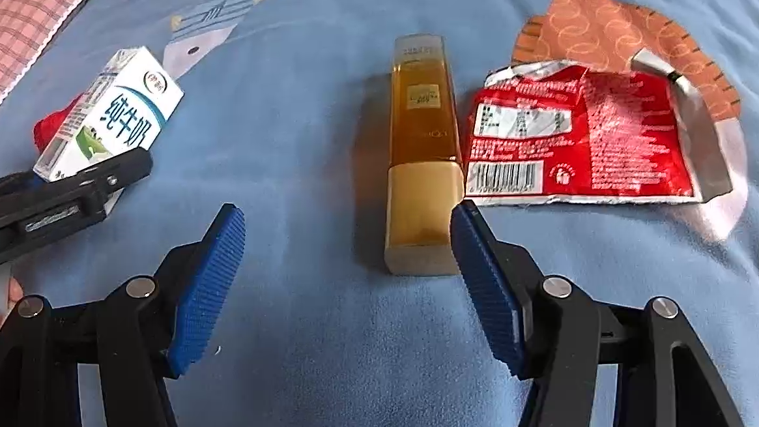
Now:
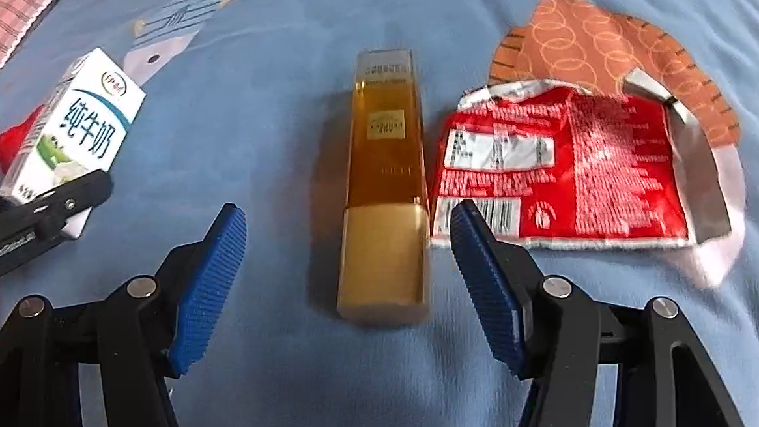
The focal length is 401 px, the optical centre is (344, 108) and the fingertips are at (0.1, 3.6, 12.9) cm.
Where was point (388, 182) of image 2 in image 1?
[428, 144]
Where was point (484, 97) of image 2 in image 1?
[508, 76]
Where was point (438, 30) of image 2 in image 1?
[463, 21]
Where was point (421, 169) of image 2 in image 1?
[455, 135]
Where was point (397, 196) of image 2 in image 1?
[436, 156]
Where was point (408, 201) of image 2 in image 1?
[447, 159]
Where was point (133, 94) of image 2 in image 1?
[172, 92]
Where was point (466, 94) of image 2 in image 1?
[491, 74]
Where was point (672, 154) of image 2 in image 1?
[677, 124]
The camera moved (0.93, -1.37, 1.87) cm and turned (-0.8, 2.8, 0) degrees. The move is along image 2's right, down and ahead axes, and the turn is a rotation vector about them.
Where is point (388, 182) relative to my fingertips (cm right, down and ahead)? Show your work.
In image 1: (428, 144)
Lens distortion: small
Corrected for the turn = (428, 144) rotated by (0.8, -2.8, 0) degrees = (408, 138)
Parallax in y = 138 - 182 = -44 px
Pixels from centre = 138 - 108 = 30 px
Depth = (focal length * move down - pixels from centre * move ahead) / parallax = (401 * (-1.37) - 30 * 1.87) / (-44) = (-549.37 - 56.1) / (-44) = -605.47 / (-44) = 13.8 cm
Right of the camera = (x - centre x) * depth / focal length = (388 - 344) * 13.8 / 401 = 1.5 cm
Down from the camera = (y - centre y) * depth / focal length = (182 - 108) * 13.8 / 401 = 2.5 cm
From the fingertips = (right, down, depth) - fingertips = (1.5, 2.5, 13.8) - (0.1, 3.6, 12.9) = (1.4, -1.1, 0.9) cm
Is that point where the fingertips would close? maybe
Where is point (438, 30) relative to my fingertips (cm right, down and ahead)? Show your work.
In image 1: (463, 21)
Lens distortion: too large to triangulate
Depth by eye ≈ 22.7 cm
Right of the camera ≈ 5.5 cm
Down from the camera ≈ -4.6 cm
From the fingertips = (right, down, depth) - fingertips = (5.5, -4.6, 22.7) - (0.1, 3.6, 12.9) = (5.4, -8.2, 9.8) cm
Is that point where the fingertips would close? no
